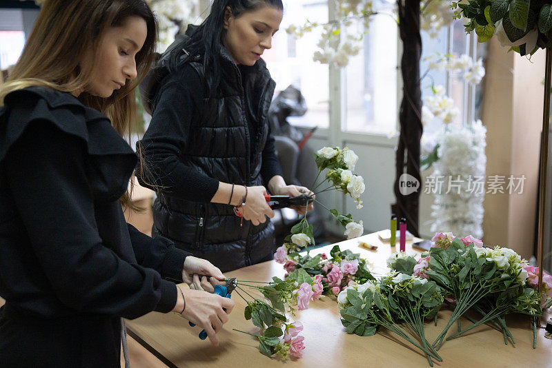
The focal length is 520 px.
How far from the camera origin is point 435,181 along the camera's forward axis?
3.49 m

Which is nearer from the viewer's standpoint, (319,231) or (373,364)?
(373,364)

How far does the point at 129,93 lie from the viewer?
1.24m

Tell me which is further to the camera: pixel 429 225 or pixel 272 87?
pixel 429 225

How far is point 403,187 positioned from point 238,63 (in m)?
1.10

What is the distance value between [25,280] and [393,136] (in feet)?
10.7

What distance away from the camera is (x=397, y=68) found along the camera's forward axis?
4105 millimetres

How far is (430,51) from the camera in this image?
393 centimetres

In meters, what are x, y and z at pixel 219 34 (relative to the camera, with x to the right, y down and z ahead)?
(-0.19, -0.49, 1.72)

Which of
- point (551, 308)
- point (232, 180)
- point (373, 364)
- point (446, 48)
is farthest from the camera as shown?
point (446, 48)

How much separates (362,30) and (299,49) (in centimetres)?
81

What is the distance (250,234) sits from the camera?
188 cm

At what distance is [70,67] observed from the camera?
3.11 feet

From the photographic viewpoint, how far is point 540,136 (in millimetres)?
3537

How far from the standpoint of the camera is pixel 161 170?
1.59 meters

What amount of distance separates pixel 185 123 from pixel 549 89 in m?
1.02

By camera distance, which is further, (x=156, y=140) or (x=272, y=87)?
(x=272, y=87)

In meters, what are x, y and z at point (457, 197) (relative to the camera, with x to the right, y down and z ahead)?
(1.15, 0.09, 3.31)

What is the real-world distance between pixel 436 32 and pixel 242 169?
2082 millimetres

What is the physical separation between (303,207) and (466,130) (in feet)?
6.36

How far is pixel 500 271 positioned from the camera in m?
1.35

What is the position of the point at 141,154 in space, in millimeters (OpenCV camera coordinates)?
(-343, -76, 1328)

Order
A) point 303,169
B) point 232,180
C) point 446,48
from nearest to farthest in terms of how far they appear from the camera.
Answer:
point 232,180 → point 446,48 → point 303,169
